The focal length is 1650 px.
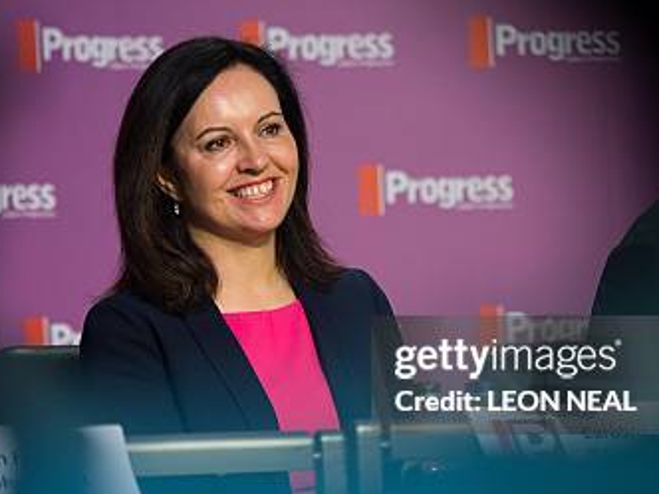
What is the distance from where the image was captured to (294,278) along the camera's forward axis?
238 cm

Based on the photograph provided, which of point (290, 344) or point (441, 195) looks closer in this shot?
point (290, 344)

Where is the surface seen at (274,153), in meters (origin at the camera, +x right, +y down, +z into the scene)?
(-0.08, -0.13, 2.32)

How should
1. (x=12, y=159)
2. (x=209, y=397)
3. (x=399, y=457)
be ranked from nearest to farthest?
(x=399, y=457), (x=209, y=397), (x=12, y=159)

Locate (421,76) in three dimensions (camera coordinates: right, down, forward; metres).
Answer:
(0.27, -0.50, 4.80)

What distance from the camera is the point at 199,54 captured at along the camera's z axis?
2345 millimetres

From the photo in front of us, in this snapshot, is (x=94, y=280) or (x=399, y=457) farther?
(x=94, y=280)

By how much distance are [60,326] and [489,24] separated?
1519mm

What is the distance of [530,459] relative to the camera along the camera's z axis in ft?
4.22

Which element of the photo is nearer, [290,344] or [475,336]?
[475,336]

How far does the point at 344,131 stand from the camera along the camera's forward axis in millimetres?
4770

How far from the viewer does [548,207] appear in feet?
15.7

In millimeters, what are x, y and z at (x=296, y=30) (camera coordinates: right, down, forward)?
(-95, -625, 4751)

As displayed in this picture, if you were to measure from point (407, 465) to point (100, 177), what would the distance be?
11.2ft

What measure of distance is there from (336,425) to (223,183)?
14.9 inches

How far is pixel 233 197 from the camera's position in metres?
2.29

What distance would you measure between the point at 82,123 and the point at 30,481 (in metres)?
3.41

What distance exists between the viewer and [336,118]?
4.77 meters

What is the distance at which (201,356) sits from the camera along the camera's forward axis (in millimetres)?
2171

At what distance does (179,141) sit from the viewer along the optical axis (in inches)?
91.4

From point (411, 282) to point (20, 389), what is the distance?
7.79 ft

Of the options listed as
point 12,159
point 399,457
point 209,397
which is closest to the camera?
point 399,457

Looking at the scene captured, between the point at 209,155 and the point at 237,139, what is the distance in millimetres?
51
